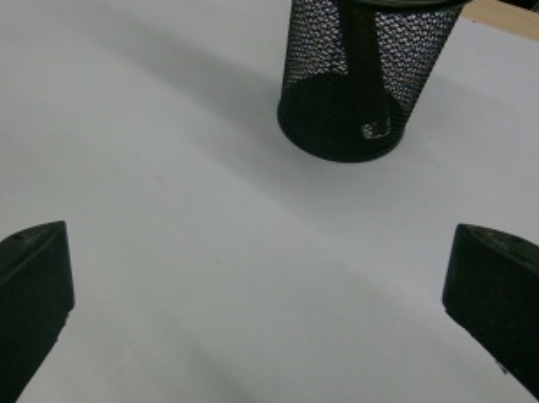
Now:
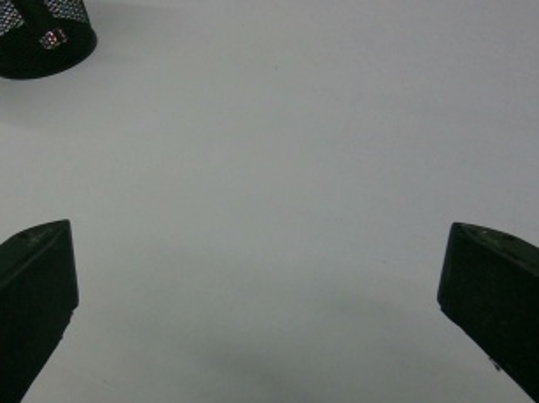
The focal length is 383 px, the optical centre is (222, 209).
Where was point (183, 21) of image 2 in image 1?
[513, 126]
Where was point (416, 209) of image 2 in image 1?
out of view
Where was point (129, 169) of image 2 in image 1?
[479, 372]
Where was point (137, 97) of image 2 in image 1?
hidden
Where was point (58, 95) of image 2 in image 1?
[368, 202]
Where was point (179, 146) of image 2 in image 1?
out of view
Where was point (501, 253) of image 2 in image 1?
on the gripper
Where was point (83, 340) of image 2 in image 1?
out of view
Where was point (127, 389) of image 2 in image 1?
out of view
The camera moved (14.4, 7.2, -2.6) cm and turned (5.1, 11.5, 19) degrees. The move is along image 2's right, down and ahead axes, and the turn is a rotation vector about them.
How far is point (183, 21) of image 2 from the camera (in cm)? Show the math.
In image 1: (513, 126)
Lens distortion: small
Corrected for the turn = (513, 126) rotated by (-5.1, -11.5, -19) degrees = (372, 101)
Disparity in x = 372 - 183 = 189 px
Pixels from centre = 372 - 222 = 150 px
Depth = (focal length · move right - pixels from centre · move ahead) / disparity = (383 · 14.4 - 150 · (-2.6)) / 189 = (5515.2 - (-390)) / 189 = 5905.2 / 189 = 31.2 cm
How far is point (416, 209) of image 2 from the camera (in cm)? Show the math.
In image 1: out of view, so can't triangulate
Depth by eye ≈ 17.2 cm
